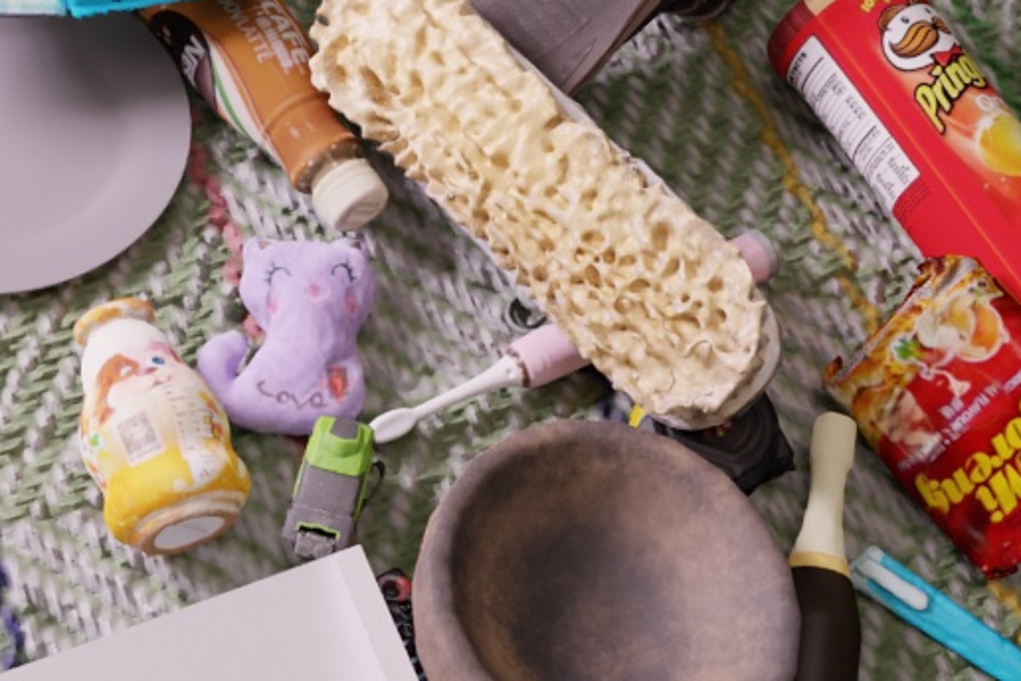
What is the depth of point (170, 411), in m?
0.753
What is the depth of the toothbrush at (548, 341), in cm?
85.8
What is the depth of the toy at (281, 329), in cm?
83.0
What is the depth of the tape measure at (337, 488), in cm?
78.5
